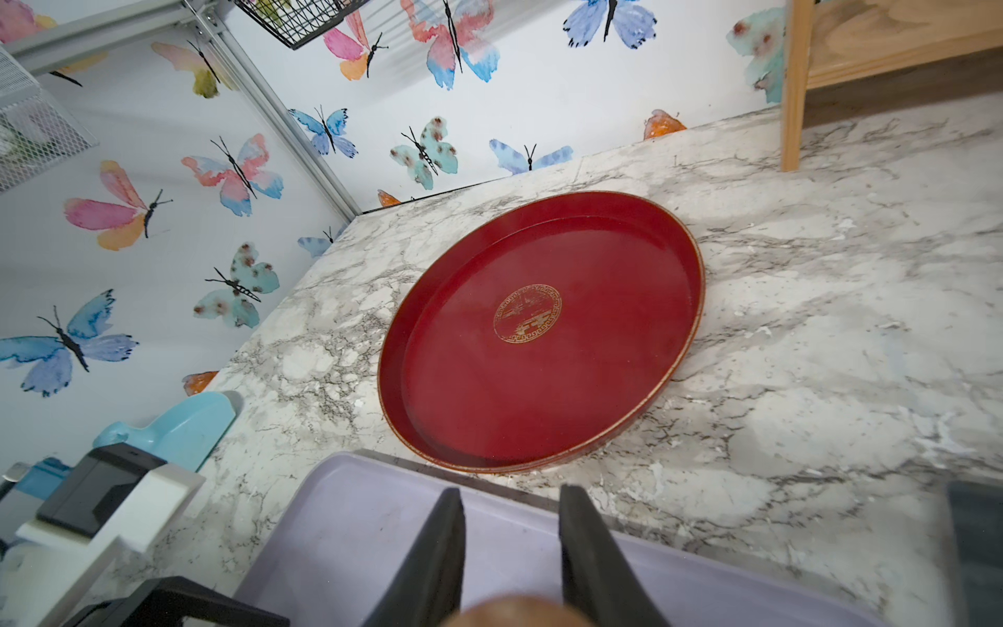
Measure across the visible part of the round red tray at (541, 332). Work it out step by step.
Actual size ~ 28.2 cm
Edges: (392, 428), (694, 239)
Size in pixels = sqrt((694 - 392)**2 + (428 - 239)**2) = 356 px
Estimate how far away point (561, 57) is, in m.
0.464
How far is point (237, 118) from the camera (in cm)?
64.1
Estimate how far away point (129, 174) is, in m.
0.526
